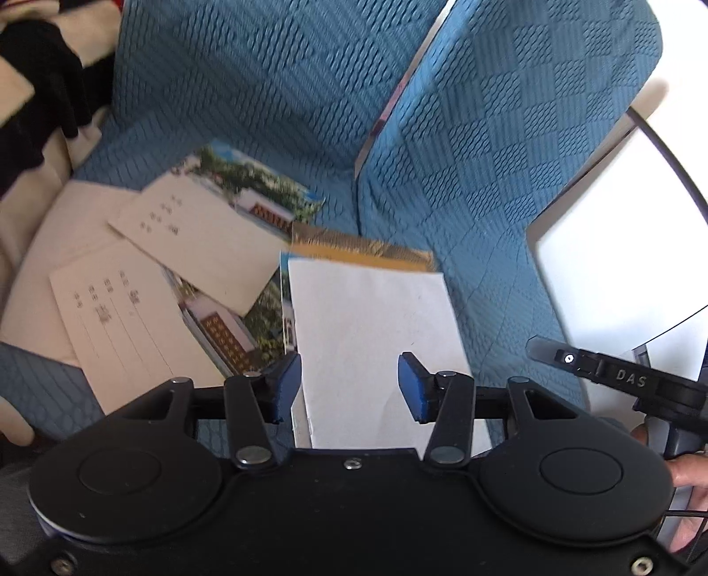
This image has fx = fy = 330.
**Question:** From this vantage point, how far off is the spot at (174, 259) in millimetres?
**Answer:** around 281 millimetres

**Question:** From this vantage point, how far off is the spot at (465, 23) in millimetres?
**Answer:** around 274 millimetres

**Question:** From this vantage point, how far off is the spot at (248, 245) in millimetres?
**Answer:** around 326 millimetres

**Question:** From this vantage point, how far off is the spot at (391, 471) in millimetres?
**Answer:** around 57 millimetres

